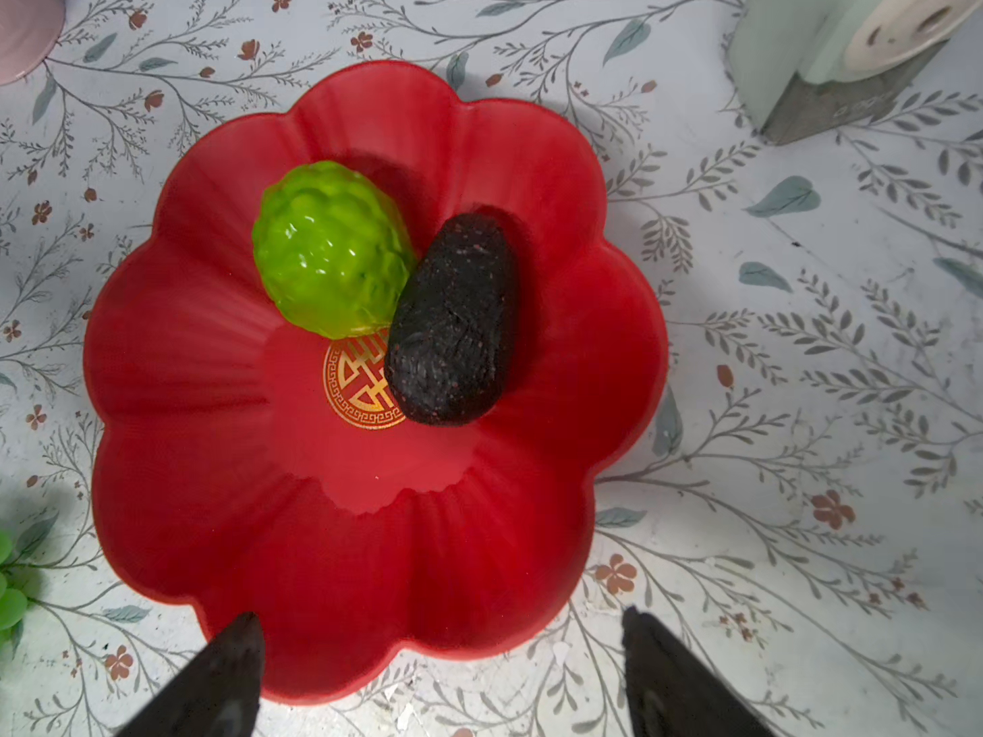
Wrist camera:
If this picture were projected onto a translucent screen, which side would the pale green sharpener be on for someone watching from behind it: right or left?
1: left
2: right
Answer: 1
Suppose a fan blew on the pale green sharpener from the side that faces the centre of the picture. Which way would it get pushed, left or right?
1: left
2: right
Answer: 2
